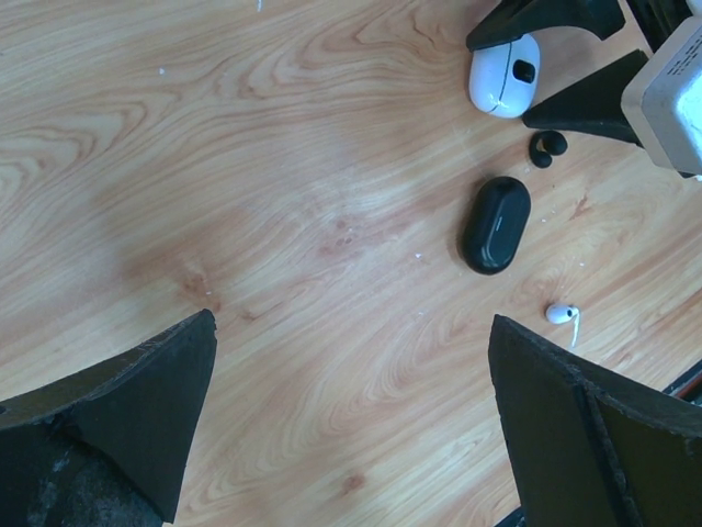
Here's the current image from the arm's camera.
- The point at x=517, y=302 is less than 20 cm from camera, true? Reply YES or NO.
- NO
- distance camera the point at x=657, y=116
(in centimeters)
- About 16 cm from the camera.
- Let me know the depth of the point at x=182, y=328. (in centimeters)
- Approximately 12 cm.
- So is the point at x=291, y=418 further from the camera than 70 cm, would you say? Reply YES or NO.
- NO
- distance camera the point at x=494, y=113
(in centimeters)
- Roughly 30 cm from the viewpoint.
